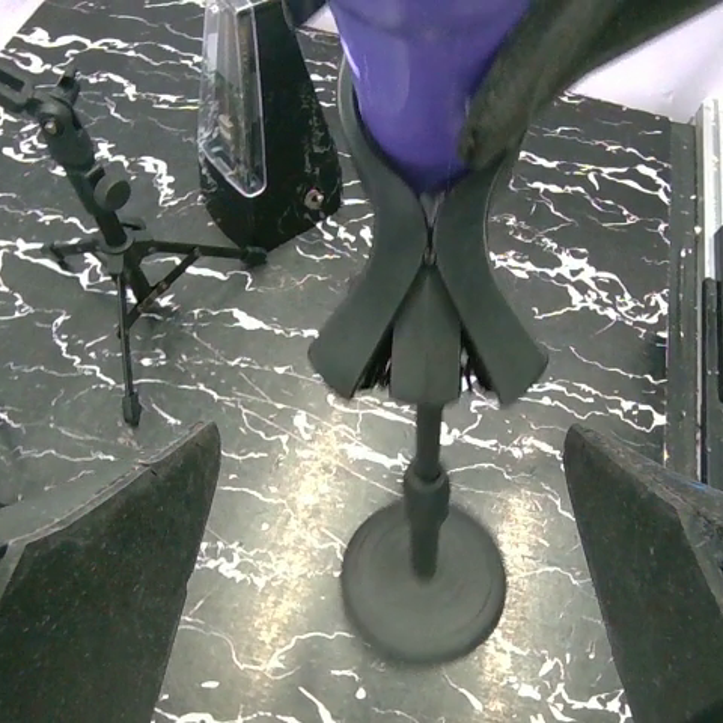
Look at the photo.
Distance from the claw tips to the tripod stand located at column 124, row 241 is estimated at 33.5 cm.
